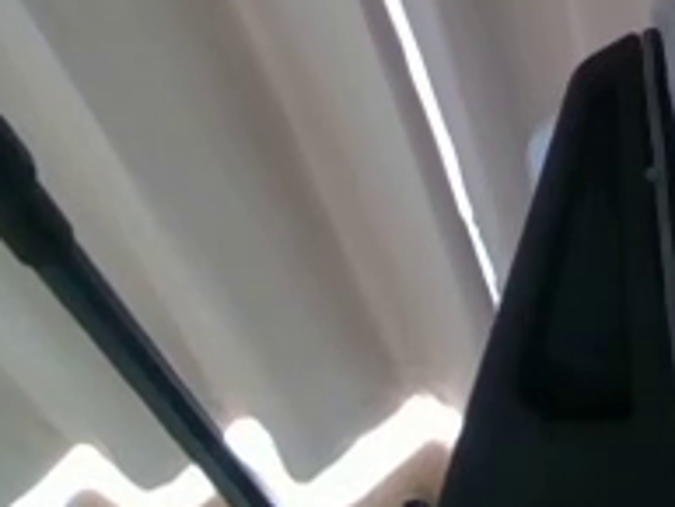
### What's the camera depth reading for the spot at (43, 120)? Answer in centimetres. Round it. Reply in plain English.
The spot at (43, 120) appears at a camera distance of 89 cm.

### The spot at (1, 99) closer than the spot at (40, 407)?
Yes

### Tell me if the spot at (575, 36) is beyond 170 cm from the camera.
No

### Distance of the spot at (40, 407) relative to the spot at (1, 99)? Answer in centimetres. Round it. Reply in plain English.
In the real scene, the spot at (1, 99) and the spot at (40, 407) are separated by 48 cm, point to point.

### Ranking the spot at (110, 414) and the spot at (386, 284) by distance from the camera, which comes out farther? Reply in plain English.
Out of the spot at (110, 414) and the spot at (386, 284), the one further from the camera is the spot at (110, 414).

